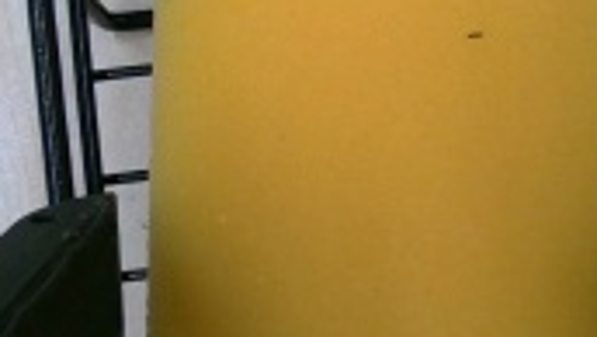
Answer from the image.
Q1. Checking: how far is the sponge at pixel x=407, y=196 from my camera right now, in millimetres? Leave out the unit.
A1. 99

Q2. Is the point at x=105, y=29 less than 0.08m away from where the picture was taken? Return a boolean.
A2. false

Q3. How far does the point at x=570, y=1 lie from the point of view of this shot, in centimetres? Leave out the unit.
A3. 10.0

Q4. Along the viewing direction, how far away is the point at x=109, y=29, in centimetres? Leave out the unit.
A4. 16.6

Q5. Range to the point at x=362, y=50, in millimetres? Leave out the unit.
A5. 100

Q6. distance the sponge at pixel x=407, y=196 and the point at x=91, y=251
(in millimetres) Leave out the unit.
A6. 41

